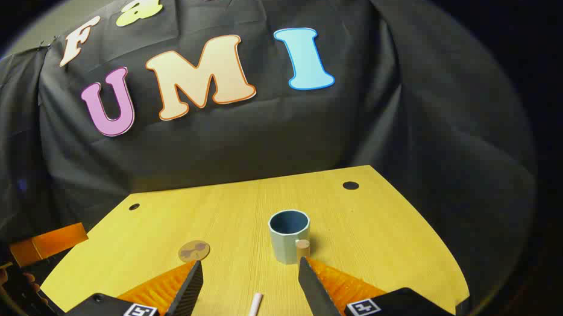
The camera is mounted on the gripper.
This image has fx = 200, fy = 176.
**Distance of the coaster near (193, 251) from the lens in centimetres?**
37.4

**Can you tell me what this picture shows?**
A robot or hand-held gripper with black and orange fingers faces a pale wooden table holding a mug, a round brown disc and a thin pale stick, with a dark cloth behind it decorated with colourful letters.

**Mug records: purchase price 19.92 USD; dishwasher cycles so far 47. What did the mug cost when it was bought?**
19.92 USD

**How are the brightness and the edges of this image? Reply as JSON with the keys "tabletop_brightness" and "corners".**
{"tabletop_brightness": "well lit", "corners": "dark"}

